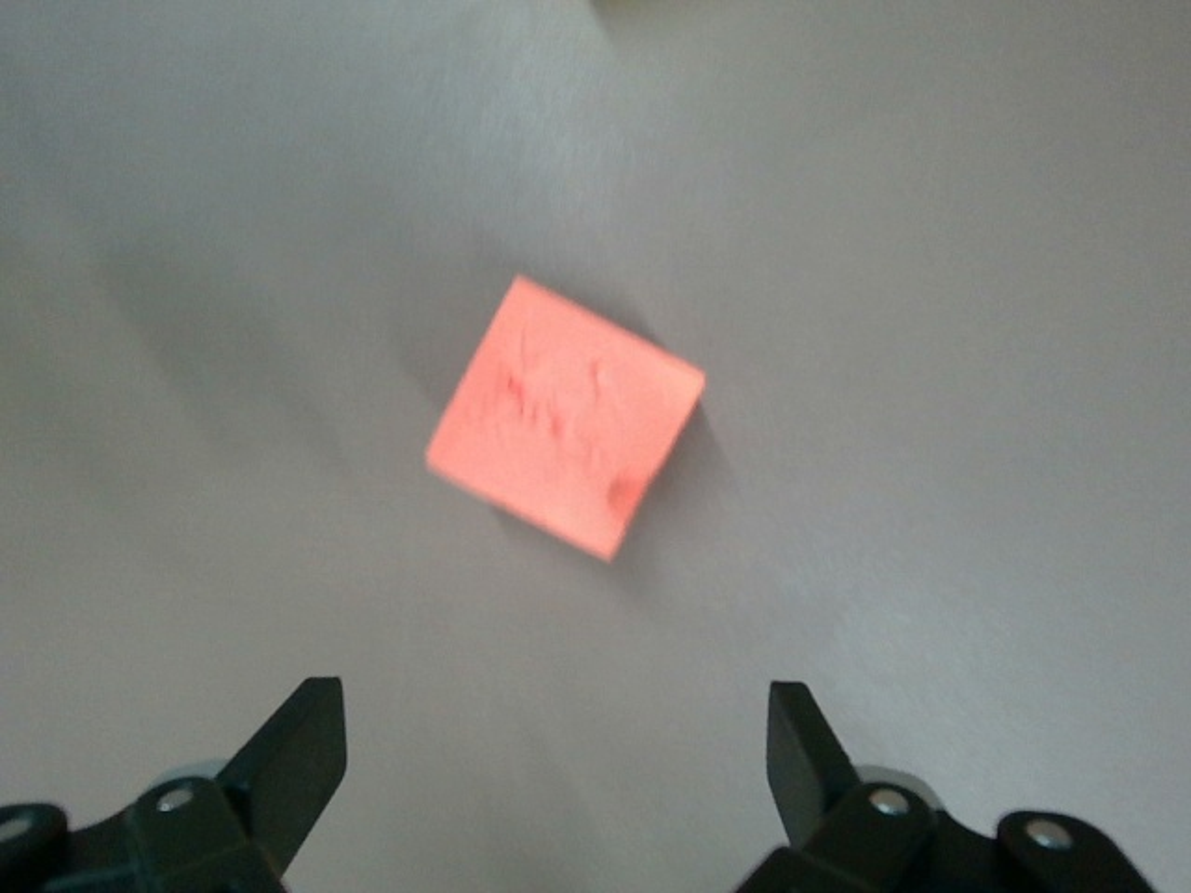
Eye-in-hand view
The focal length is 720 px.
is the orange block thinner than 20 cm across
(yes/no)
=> yes
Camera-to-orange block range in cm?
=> 20.7 cm
